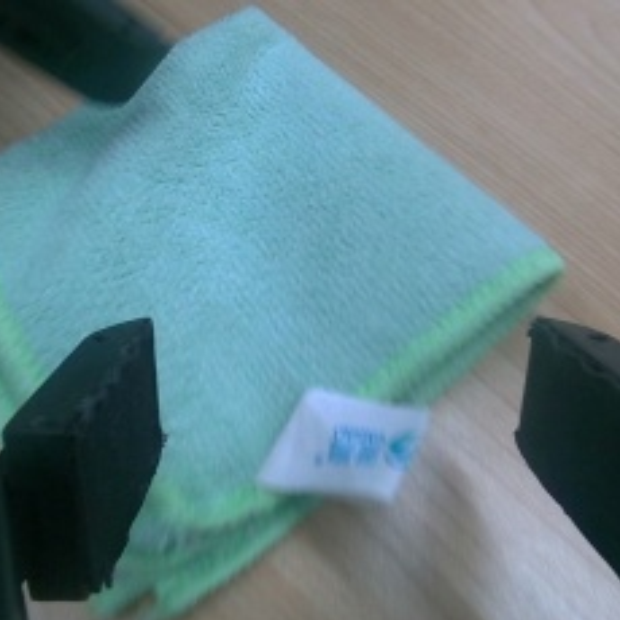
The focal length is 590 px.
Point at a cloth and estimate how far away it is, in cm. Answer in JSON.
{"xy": [230, 208], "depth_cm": 14.9}
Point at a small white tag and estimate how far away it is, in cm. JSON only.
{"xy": [343, 451], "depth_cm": 12.0}
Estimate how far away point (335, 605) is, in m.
0.12
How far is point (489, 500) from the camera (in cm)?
13.0
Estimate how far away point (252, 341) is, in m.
0.14
